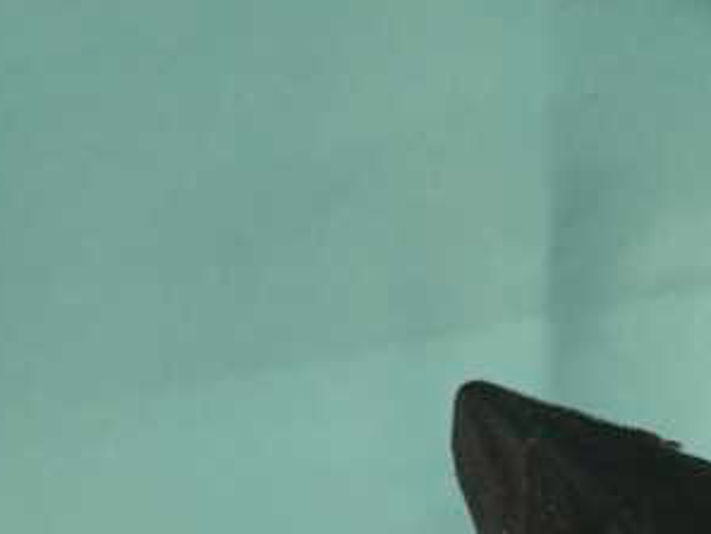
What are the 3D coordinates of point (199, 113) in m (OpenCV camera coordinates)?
(-0.037, -0.037, 0.363)

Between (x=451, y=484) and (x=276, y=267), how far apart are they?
8.6 centimetres

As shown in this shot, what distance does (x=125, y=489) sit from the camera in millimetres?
401

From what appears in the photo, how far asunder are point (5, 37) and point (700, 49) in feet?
0.553

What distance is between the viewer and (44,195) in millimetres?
363

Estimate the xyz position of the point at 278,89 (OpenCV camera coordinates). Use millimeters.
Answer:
(-18, -42, 366)

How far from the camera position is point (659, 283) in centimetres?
41.3

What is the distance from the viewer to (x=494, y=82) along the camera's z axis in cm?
37.8

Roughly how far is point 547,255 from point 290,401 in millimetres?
76

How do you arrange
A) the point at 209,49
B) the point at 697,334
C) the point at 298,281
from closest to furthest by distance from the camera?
1. the point at 209,49
2. the point at 298,281
3. the point at 697,334

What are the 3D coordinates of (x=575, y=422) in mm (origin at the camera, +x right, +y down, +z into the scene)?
(21, 15, 147)

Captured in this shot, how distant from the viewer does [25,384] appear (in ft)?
1.252

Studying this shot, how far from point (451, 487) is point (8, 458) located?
12.2cm

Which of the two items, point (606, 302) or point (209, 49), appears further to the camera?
point (606, 302)

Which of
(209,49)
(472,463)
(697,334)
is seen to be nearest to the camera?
(472,463)

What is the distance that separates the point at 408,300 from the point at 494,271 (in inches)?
0.92

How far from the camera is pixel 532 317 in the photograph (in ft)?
1.339

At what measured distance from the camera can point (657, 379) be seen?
426mm

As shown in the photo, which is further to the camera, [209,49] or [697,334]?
[697,334]

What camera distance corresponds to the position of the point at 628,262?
40.8 centimetres

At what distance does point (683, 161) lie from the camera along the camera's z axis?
0.400 metres

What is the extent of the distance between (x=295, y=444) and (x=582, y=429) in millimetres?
268

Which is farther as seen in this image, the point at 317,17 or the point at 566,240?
the point at 566,240
